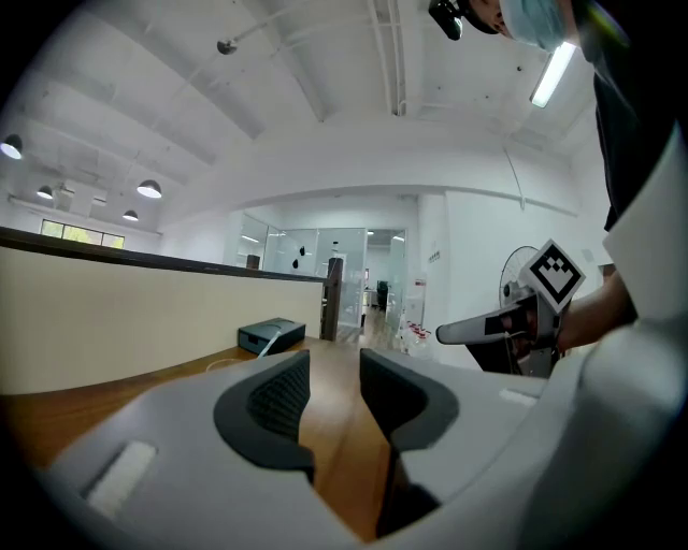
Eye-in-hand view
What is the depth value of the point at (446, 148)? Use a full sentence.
The point at (446, 148) lies at roughly 152 centimeters from the camera.
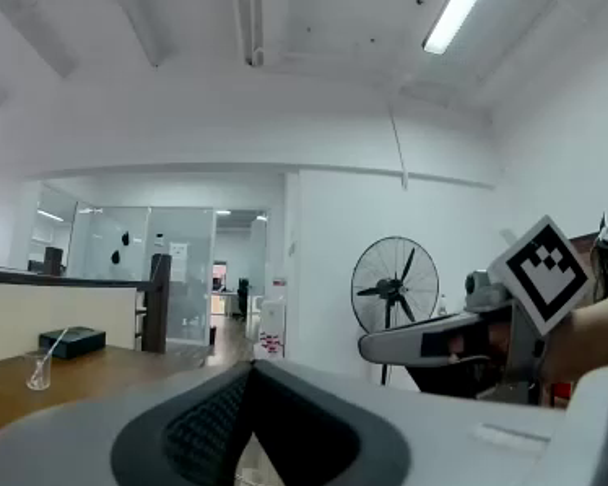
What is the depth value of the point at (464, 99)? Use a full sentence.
The point at (464, 99) lies at roughly 264 centimeters from the camera.
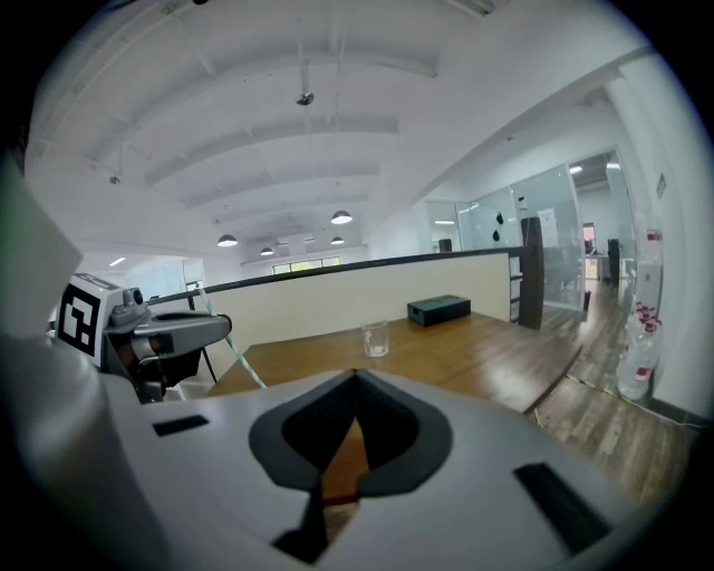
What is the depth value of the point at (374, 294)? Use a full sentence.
The point at (374, 294) lies at roughly 74 centimeters from the camera.
